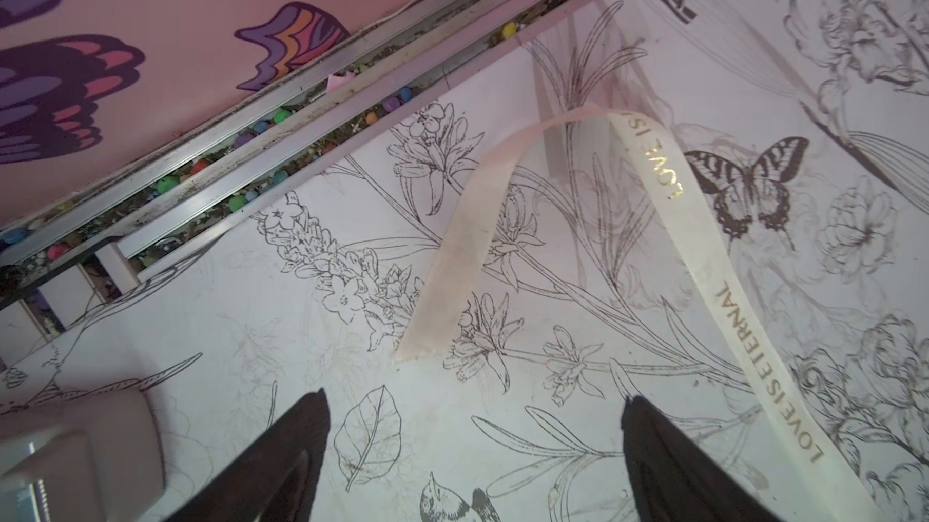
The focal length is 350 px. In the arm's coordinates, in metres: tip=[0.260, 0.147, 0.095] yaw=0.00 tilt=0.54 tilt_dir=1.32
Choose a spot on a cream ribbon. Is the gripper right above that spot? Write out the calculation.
Cream ribbon: at (658, 160)
Where the gripper would land: (445, 333)
Gap right in the picture: about 0.124 m
Gap up in the picture: about 0.089 m
Picture right, in the arm's axes = (cos(yaw), sin(yaw)) = (cos(0.00), sin(0.00)) = (1.000, 0.000)
Picture up, in the arm's axes = (-sin(yaw), cos(yaw)) = (0.000, 1.000)
Move = gap right * picture right + gap up * picture up = 0.124 * (1.000, 0.000) + 0.089 * (0.000, 1.000) = (0.124, 0.089) m
Target = tip + move = (0.260, 0.147) + (0.124, 0.089) = (0.384, 0.236) m
Length of the move = sqrt(0.124^2 + 0.089^2) = 0.153 m
Lined up (within 0.02 m)? 0.153 >= 0.02, so no
